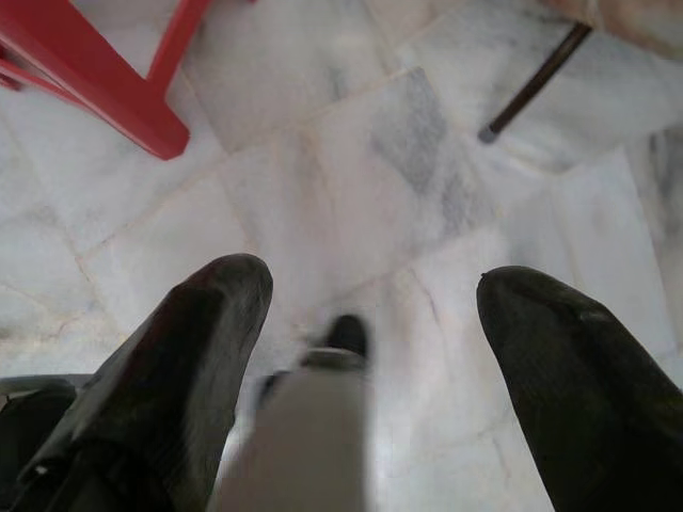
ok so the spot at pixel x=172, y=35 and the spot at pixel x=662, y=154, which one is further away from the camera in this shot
spot at pixel x=662, y=154
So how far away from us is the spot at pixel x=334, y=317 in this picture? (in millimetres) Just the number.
651
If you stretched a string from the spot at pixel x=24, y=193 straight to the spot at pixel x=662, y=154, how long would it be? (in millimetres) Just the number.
994
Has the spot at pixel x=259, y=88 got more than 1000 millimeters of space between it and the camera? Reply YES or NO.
NO
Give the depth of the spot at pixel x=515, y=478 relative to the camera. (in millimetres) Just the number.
631
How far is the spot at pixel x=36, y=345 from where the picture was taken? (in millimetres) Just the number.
672
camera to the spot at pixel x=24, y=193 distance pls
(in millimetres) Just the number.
685
